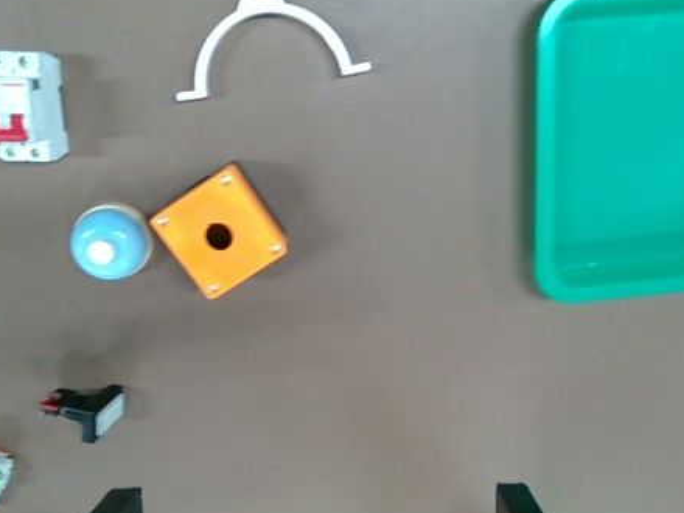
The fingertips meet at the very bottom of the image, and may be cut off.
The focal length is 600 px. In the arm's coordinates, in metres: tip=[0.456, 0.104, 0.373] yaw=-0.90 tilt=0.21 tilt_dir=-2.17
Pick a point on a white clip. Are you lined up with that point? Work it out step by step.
White clip: pixel (260, 2)
Going straight down, the gripper lands at: (314, 213)
Gap right in the image: about -0.035 m
Gap up in the image: about 0.168 m
Image right, in the arm's axes = (cos(yaw), sin(yaw)) = (cos(-0.90), sin(-0.90)) = (0.622, -0.783)
Image up, in the arm's axes = (-sin(yaw), cos(yaw)) = (0.783, 0.622)
Move = gap right * image right + gap up * image up = -0.035 * (0.622, -0.783) + 0.168 * (0.783, 0.622) = (0.110, 0.132) m
Target = tip + move = (0.456, 0.104) + (0.110, 0.132) = (0.566, 0.236) m
Distance to move = sqrt(0.110^2 + 0.132^2) = 0.172 m
Lined up (within 0.02 m)? 0.172 >= 0.02, so no
